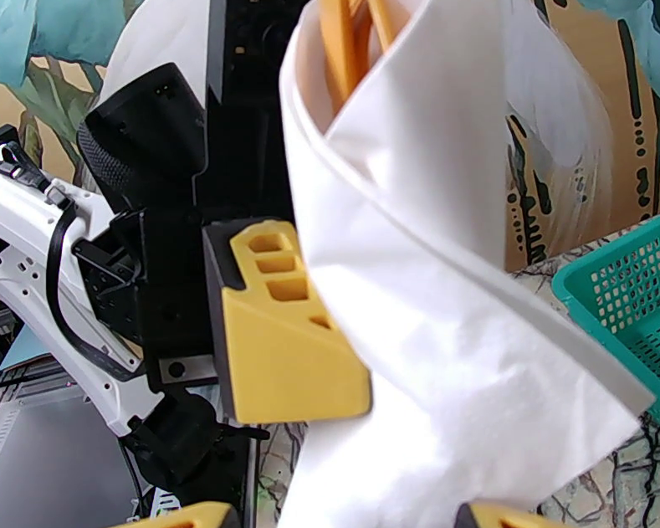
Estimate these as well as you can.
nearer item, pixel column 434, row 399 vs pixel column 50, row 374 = pixel column 434, row 399
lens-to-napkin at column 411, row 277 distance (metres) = 0.095
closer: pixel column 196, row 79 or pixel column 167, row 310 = pixel column 167, row 310
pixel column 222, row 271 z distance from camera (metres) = 0.138
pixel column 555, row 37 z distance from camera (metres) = 0.636
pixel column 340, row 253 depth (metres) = 0.101
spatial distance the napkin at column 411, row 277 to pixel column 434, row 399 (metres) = 0.023
